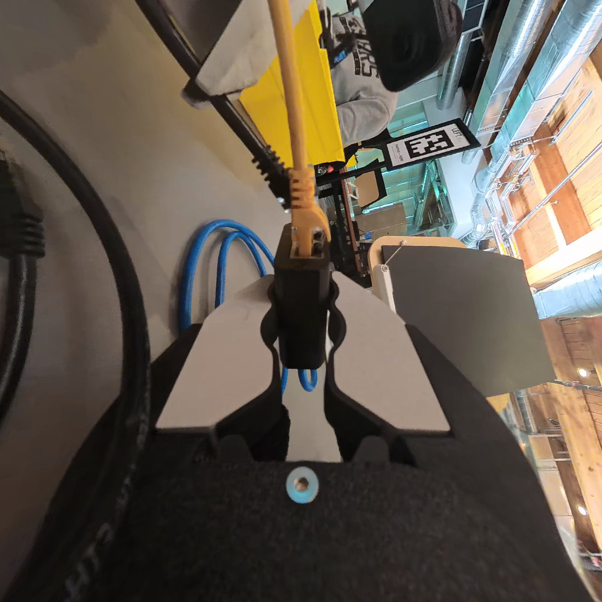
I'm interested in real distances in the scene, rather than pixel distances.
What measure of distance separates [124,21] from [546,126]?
18.024 ft

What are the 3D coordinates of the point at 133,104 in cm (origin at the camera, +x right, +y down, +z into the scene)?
(-9.7, -11.5, 15.8)

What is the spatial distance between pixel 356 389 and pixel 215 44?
115mm

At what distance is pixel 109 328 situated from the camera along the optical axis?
4.76 inches

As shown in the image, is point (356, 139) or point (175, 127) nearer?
point (175, 127)

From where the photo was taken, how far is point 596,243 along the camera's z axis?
2.605 m

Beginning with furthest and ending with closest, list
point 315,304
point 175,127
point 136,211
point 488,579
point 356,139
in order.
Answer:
point 356,139 > point 175,127 > point 136,211 > point 315,304 > point 488,579

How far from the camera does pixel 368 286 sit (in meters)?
1.796

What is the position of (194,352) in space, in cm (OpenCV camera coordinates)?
(-3.2, 1.6, 8.3)

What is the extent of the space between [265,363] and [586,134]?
16.291 feet

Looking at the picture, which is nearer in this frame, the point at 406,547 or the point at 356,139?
the point at 406,547

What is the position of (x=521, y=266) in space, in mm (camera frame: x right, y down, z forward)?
(537, -84, 647)

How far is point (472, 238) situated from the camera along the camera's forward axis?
4.860m

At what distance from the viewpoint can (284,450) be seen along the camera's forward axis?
0.251 metres

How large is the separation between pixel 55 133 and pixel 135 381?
116mm

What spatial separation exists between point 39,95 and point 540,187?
5160 millimetres

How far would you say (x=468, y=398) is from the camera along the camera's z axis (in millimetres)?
69

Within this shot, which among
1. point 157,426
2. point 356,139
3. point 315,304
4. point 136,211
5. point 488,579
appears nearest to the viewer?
point 488,579

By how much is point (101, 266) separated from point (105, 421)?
0.084 meters

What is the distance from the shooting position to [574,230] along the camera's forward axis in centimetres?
340.5

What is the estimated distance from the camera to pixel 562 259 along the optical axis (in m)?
3.114

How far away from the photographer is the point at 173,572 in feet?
0.132

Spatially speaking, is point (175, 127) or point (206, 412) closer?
point (206, 412)
